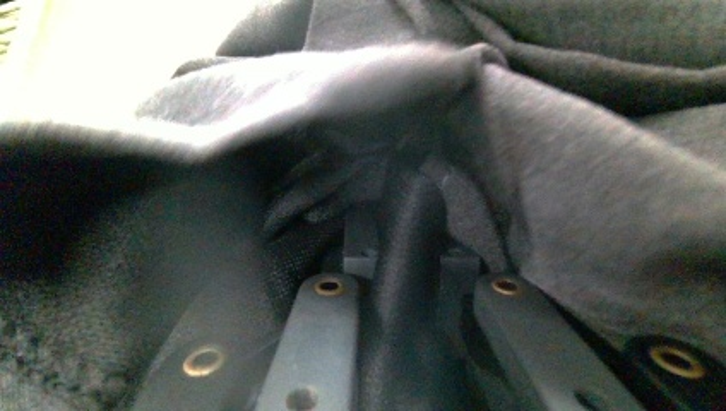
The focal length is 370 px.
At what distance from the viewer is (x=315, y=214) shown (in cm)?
11.3

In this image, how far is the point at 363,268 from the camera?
88 mm
